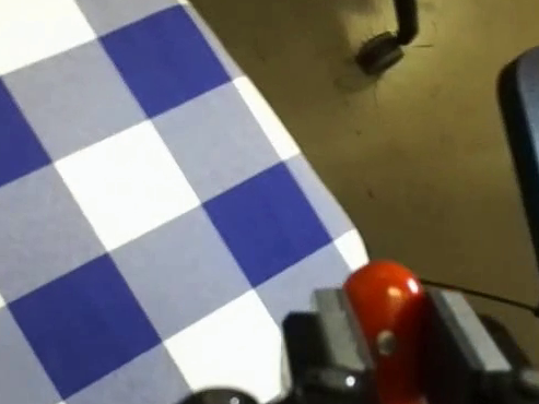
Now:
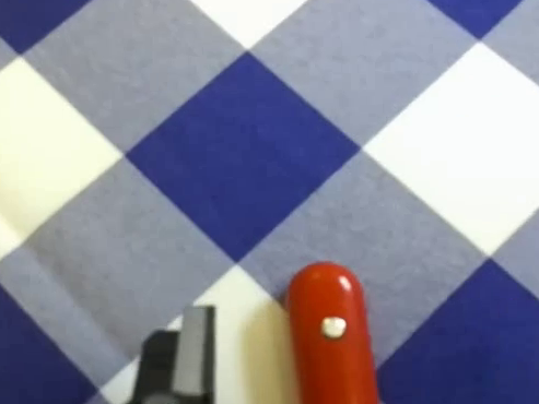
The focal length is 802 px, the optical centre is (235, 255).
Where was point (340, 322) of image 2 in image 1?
out of view
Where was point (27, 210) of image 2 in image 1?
out of view
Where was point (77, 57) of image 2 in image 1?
out of view
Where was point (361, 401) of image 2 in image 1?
out of view
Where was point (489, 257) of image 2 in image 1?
out of view
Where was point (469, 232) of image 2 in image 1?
out of view
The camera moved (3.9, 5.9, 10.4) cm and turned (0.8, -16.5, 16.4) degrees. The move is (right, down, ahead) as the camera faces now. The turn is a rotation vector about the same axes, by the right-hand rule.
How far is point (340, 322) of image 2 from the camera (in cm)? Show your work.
Same point in image 1: out of view, so can't triangulate
Depth ≈ 17.8 cm
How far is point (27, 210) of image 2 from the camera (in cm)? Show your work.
Same point in image 1: out of view, so can't triangulate
Depth ≈ 20.0 cm
